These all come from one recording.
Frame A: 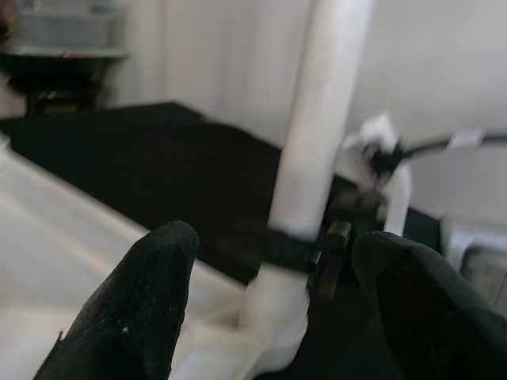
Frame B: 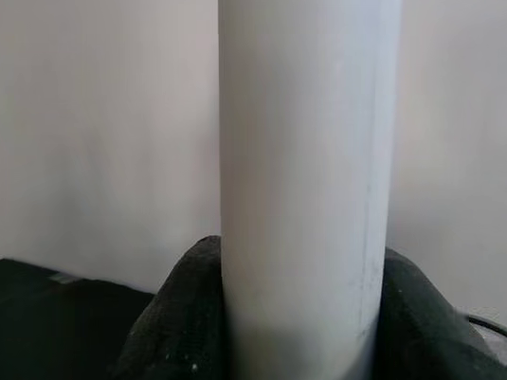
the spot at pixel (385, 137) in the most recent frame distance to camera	2.5 inches.
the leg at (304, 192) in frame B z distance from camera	2.3 inches.
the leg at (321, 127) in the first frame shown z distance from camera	8.1 inches.
